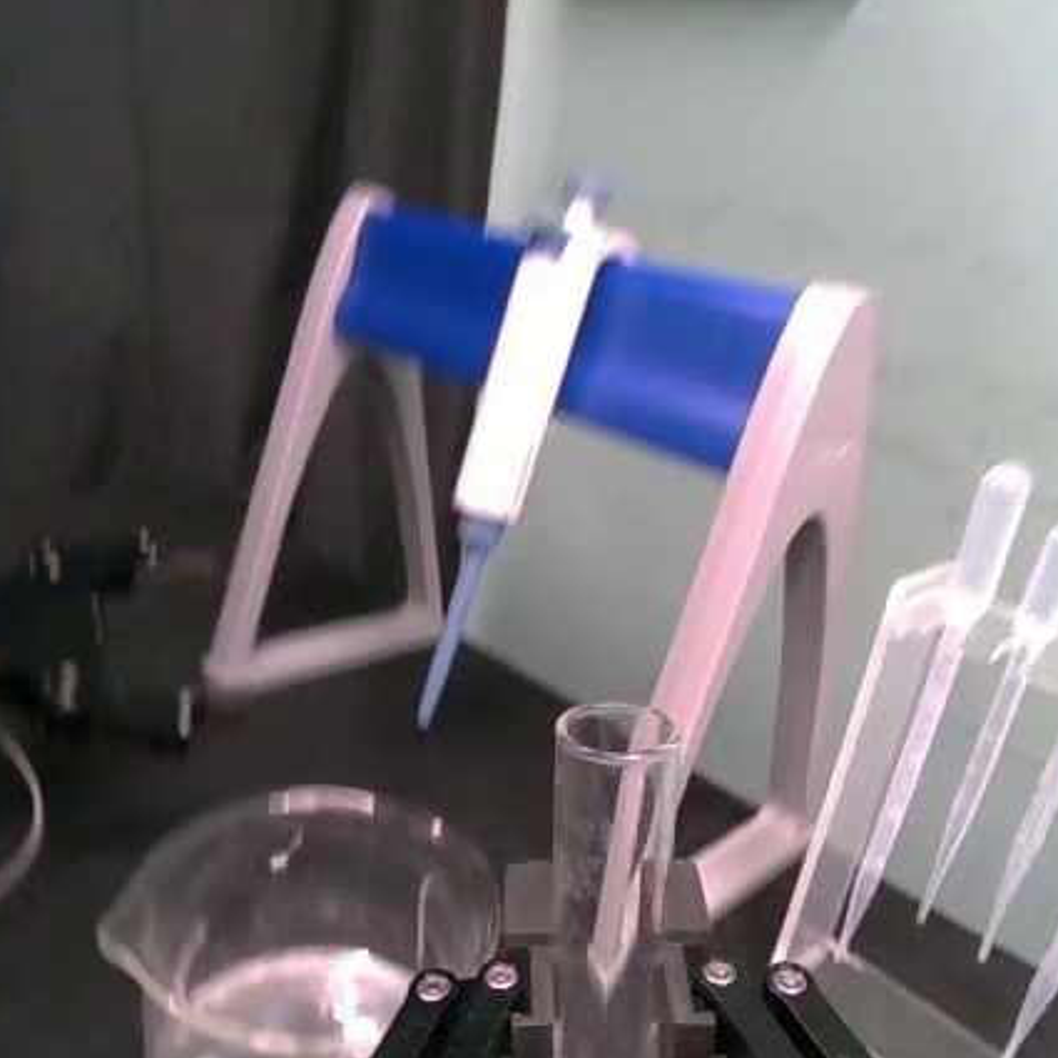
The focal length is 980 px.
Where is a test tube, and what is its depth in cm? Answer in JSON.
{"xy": [613, 1001], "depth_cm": 14.1}
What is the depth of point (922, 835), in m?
0.818
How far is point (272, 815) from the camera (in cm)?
28.7
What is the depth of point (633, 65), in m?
0.797
